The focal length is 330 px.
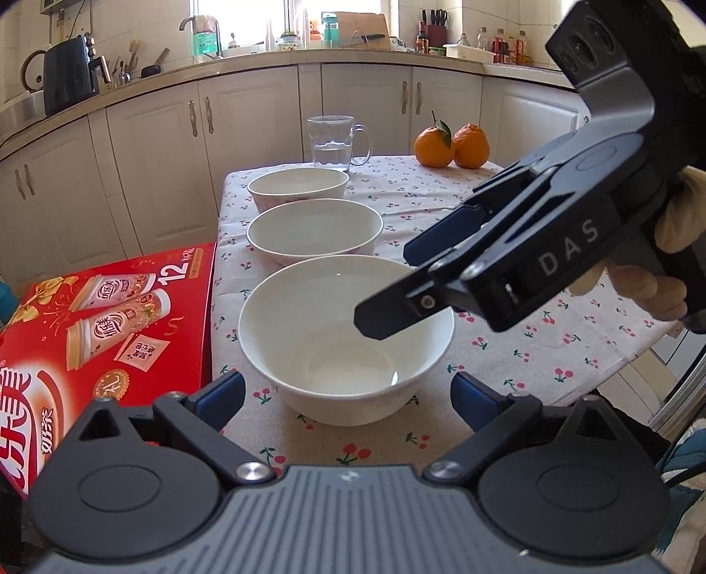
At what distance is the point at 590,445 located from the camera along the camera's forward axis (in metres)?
0.057

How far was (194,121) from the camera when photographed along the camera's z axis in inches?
39.49

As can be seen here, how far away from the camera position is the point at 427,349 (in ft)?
0.563

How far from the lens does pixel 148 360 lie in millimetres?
246

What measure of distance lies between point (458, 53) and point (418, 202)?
4.144ft

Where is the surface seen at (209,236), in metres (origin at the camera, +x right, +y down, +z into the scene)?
(-0.595, -0.260, 1.297)

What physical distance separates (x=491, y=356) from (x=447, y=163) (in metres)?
0.490

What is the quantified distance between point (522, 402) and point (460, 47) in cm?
163.2

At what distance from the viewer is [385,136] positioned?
1283mm

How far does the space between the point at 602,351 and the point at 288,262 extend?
0.258 m

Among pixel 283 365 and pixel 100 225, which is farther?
pixel 100 225

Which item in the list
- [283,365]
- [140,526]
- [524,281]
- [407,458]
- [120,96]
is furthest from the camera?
[120,96]

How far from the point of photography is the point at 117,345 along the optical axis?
0.260 meters

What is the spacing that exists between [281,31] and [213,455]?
185.7cm

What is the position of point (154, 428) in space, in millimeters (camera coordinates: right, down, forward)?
(-58, 39, 80)

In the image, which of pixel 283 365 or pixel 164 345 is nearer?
pixel 283 365

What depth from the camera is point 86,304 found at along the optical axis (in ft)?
1.014

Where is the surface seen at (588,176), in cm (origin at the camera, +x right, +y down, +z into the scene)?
(7.2, -3.7, 7.5)

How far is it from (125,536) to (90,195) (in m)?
1.469

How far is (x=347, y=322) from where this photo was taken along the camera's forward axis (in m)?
0.215

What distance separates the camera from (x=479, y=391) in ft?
0.355

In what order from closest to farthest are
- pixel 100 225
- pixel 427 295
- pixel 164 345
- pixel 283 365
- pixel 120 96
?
1. pixel 427 295
2. pixel 283 365
3. pixel 164 345
4. pixel 120 96
5. pixel 100 225

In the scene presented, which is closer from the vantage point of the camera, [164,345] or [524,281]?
[524,281]
